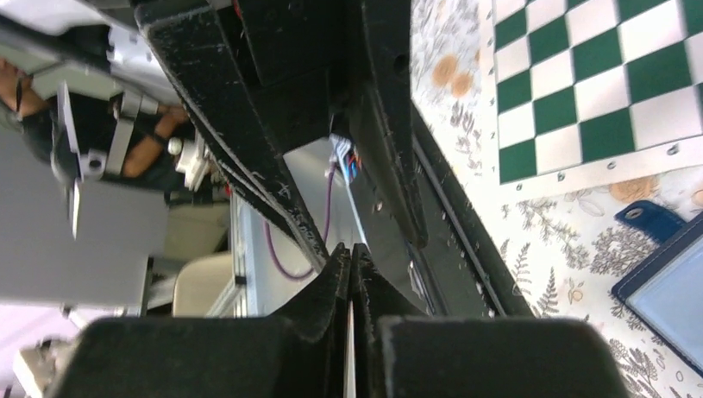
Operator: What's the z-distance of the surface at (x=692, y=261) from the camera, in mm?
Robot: 220
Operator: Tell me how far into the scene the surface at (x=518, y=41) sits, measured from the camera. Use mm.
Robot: 374
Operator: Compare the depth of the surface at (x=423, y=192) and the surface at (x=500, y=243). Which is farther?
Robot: surface at (x=423, y=192)
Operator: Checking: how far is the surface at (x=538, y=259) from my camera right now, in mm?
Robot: 309
